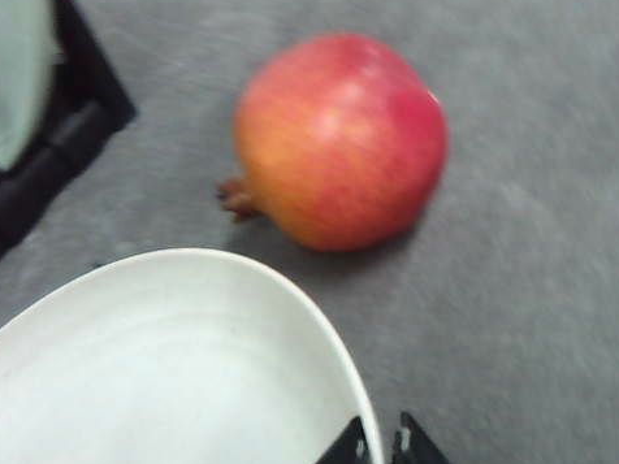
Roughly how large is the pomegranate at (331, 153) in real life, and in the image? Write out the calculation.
Real span ≈ 7.9 cm
Edge pixels: (299, 242), (374, 41)
Apparent span = √((374 − 299)² + (242 − 41)²) = 215 px
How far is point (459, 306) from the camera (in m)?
0.220
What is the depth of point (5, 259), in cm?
28.9
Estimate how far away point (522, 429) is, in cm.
18.7
